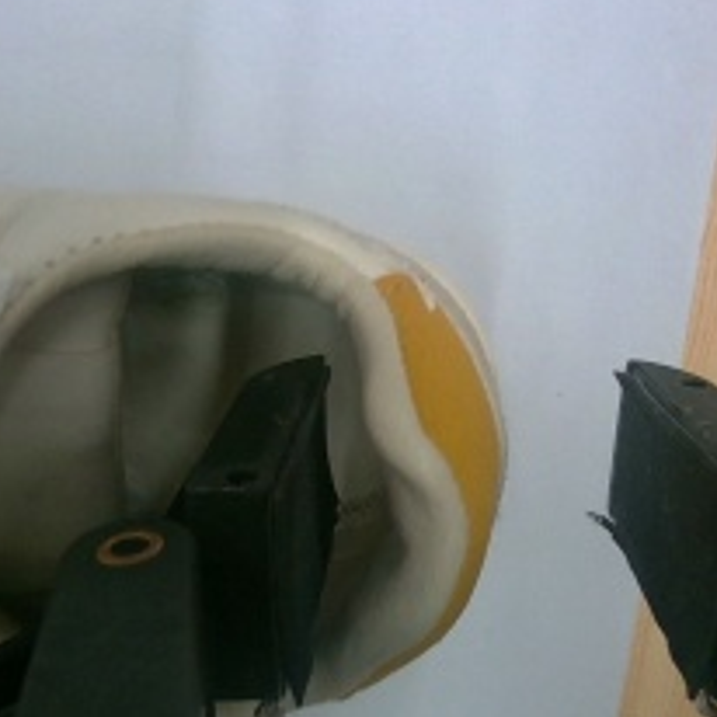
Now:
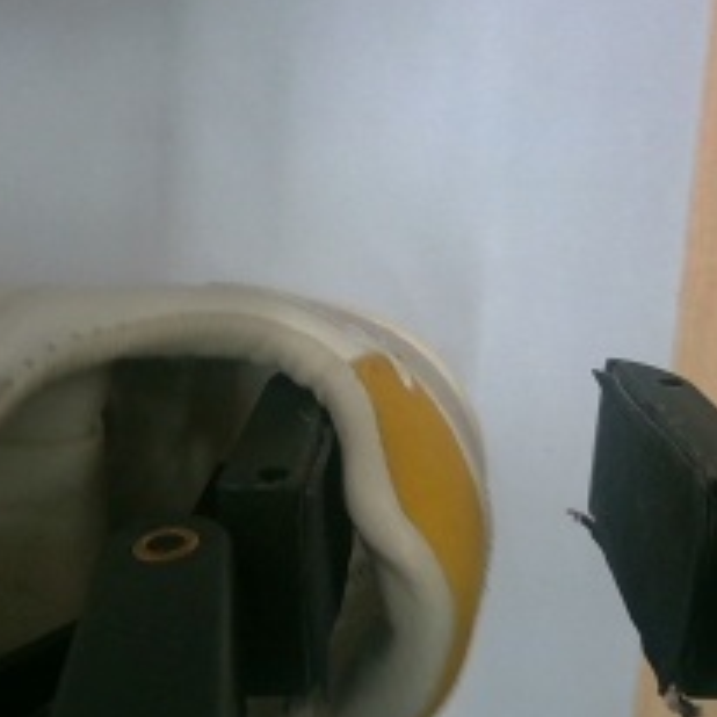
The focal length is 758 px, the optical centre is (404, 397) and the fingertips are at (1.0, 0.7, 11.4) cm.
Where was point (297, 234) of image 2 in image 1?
[318, 155]
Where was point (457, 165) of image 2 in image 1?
[483, 95]
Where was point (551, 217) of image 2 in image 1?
[576, 154]
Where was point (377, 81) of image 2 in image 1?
[403, 5]
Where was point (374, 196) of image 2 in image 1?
[397, 122]
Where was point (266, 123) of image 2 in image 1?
[288, 41]
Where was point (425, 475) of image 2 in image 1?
[445, 398]
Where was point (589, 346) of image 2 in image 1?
[608, 289]
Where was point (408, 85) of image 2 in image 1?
[436, 10]
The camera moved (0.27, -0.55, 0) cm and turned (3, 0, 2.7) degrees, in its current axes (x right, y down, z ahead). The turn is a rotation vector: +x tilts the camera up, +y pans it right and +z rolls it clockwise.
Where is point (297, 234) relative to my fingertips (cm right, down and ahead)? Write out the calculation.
Match in image 1: (318, 155)
Lens distortion: small
With the camera's turn undone = (318, 155) rotated by (-3, 0, -2.7) degrees = (309, 202)
Disparity in y = 202 − 234 = -32 px
Pixels from centre = 202 − 397 = -195 px
Depth = (focal length × move down − pixels from centre × move ahead) / disparity = (758 × (-0.55) − (-195) × 0) / (-32) = (-416.9 − 0) / (-32) = -416.9 / (-32) = 13.0 cm
Right of the camera = (x − centre x) × depth / focal length = (297 − 404) × 13.0 / 758 = -1.8 cm
Down from the camera = (y − centre y) × depth / focal length = (234 − 397) × 13.0 / 758 = -2.8 cm
From the fingertips = (right, down, depth) − fingertips = (-1.8, -2.8, 13.0) − (1.0, 0.7, 11.4) = (-2.8, -3.5, 1.6) cm
Between the fingers? no
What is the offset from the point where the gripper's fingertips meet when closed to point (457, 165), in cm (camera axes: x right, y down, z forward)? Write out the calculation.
Match in image 1: (483, 95)
Lens distortion: small
With the camera's turn undone = (483, 95) rotated by (-3, 0, -2.7) degrees = (468, 137)
Disparity in y = 137 − 165 = -28 px
Pixels from centre = 137 − 397 = -260 px
Depth = (focal length × move down − pixels from centre × move ahead) / disparity = (758 × (-0.55) − (-260) × 0) / (-28) = (-416.9 − 0) / (-28) = -416.9 / (-28) = 14.9 cm
Right of the camera = (x − centre x) × depth / focal length = (457 − 404) × 14.9 / 758 = 1.0 cm
Down from the camera = (y − centre y) × depth / focal length = (165 − 397) × 14.9 / 758 = -4.6 cm
From the fingertips = (right, down, depth) − fingertips = (1.0, -4.6, 14.9) − (1.0, 0.7, 11.4) = (0.0, -5.3, 3.5) cm
Between the fingers? no
